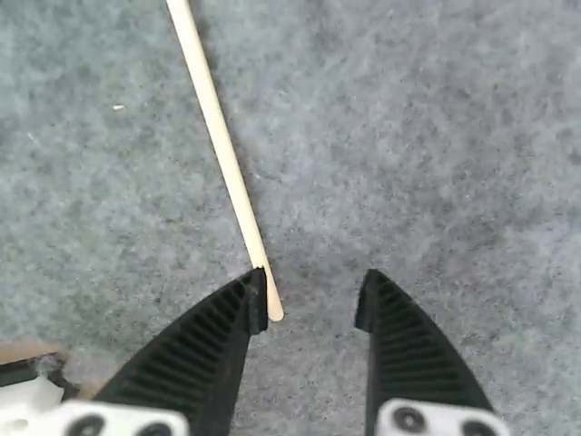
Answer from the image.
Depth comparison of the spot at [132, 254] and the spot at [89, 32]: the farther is the spot at [132, 254].
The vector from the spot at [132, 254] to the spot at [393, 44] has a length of 11 centimetres.
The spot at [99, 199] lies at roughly 13 centimetres from the camera.
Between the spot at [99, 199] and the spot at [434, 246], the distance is 12 centimetres.
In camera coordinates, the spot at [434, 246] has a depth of 16 centimetres.
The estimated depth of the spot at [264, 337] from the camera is 16 centimetres.
